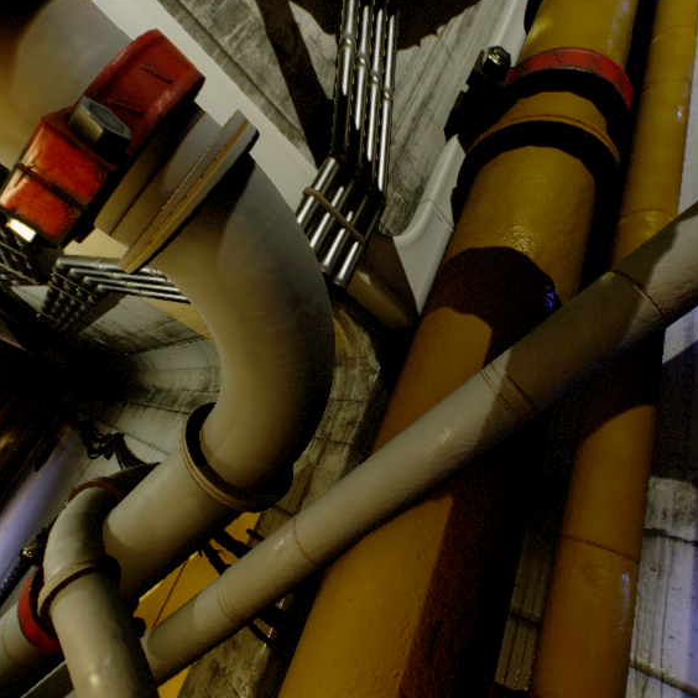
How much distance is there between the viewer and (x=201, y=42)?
181cm

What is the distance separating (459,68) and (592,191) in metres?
1.62

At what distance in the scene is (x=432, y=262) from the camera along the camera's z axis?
2585mm

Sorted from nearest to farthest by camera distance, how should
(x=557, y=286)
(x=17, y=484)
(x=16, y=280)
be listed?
(x=557, y=286) < (x=16, y=280) < (x=17, y=484)

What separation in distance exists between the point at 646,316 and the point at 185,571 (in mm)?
3120

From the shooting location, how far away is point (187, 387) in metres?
5.03

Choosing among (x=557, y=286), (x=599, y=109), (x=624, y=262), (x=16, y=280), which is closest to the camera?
(x=624, y=262)

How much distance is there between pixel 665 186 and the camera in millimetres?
1821

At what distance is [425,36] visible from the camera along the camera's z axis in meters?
2.83

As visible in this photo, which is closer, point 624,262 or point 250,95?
point 624,262

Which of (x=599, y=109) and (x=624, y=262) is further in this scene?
(x=599, y=109)

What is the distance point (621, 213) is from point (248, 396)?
1958 mm

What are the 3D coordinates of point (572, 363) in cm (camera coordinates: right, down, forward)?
(70, 5, 121)

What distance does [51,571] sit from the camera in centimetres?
189

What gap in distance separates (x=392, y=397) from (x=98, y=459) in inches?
243

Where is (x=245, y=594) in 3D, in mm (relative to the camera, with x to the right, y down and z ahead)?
(-435, 1044, 1665)

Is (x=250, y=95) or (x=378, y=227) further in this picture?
(x=378, y=227)

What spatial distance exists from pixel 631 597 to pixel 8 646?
3397mm

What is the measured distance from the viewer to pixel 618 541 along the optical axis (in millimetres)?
1221

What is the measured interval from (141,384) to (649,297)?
736 centimetres

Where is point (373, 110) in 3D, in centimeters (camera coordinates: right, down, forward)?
(14, -133, 226)

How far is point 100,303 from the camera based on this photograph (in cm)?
452

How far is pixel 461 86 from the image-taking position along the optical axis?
10.1 ft
